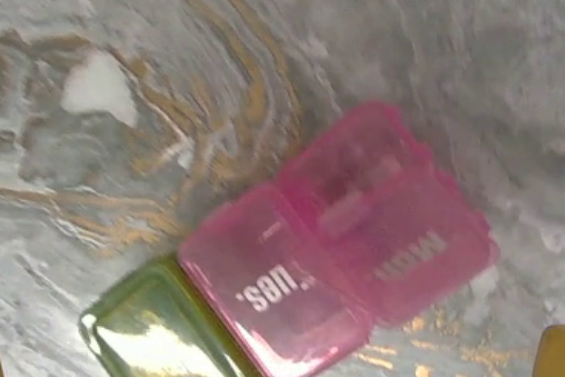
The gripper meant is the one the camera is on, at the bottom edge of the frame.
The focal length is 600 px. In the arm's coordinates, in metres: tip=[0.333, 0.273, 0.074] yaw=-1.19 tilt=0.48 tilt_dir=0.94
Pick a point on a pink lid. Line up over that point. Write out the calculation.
Pink lid: at (248, 259)
Spot straight below the gripper: (308, 298)
Gap right in the picture ≈ -0.013 m
Gap up in the picture ≈ 0.007 m
Picture right, in the arm's axes = (cos(yaw), sin(yaw)) = (cos(-1.19), sin(-1.19)) = (0.372, -0.928)
Picture up, in the arm's axes = (-sin(yaw), cos(yaw)) = (0.928, 0.372)
Move = gap right · picture right + gap up · picture up = -0.013 · (0.372, -0.928) + 0.007 · (0.928, 0.372) = (0.002, 0.015) m
Goal = tip + move = (0.333, 0.273) + (0.002, 0.015) = (0.335, 0.288) m
Distance to move = √(0.002² + 0.015²) = 0.015 m
Lined up already (within 0.02 m)? 0.015 < 0.02, so yes
